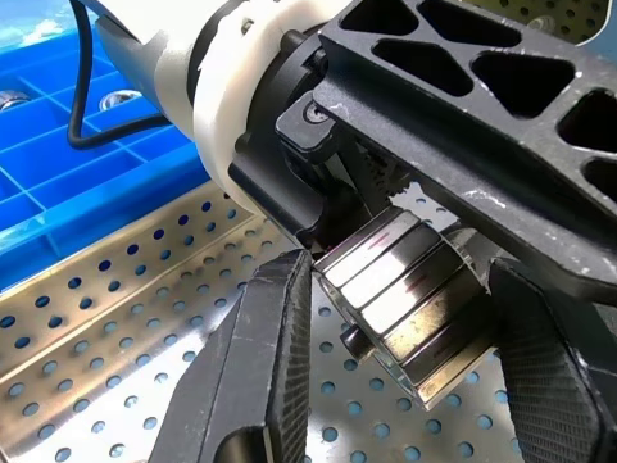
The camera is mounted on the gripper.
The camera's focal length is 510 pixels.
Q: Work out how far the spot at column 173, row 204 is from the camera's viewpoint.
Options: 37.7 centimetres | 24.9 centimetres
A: 24.9 centimetres
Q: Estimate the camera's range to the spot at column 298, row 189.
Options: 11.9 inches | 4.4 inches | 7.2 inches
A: 4.4 inches
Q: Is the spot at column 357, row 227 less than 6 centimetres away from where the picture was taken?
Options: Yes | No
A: No
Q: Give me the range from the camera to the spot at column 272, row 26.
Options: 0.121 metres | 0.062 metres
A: 0.121 metres
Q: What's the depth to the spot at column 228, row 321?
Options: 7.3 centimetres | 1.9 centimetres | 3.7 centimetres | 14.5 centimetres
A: 7.3 centimetres
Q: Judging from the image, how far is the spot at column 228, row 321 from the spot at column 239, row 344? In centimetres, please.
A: 0.5 centimetres.
